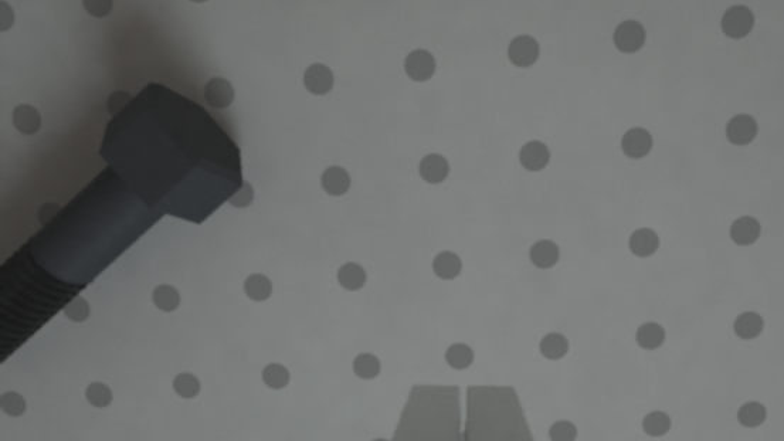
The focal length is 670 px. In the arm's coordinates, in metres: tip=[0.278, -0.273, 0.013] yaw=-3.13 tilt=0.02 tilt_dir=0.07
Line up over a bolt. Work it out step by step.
Bolt: at (112, 211)
Going straight down, the gripper lands at: (471, 274)
Offset right in the picture ≈ -0.094 m
Offset up in the picture ≈ 0.022 m
Picture right, in the arm's axes = (cos(yaw), sin(yaw)) = (cos(-3.13), sin(-3.13)) = (-1.000, -0.012)
Picture up, in the arm's axes = (-sin(yaw), cos(yaw)) = (0.012, -1.000)
Move = offset right × picture right + offset up × picture up = -0.094 × (-1.000, -0.012) + 0.022 × (0.012, -1.000) = (0.094, -0.021) m
Goal = tip + move = (0.278, -0.273) + (0.094, -0.021) = (0.372, -0.294) m
Distance to move = √(0.094² + (-0.021)²) = 0.096 m
Lined up before the move (within 0.02 m)? 0.096 ≥ 0.02, so no
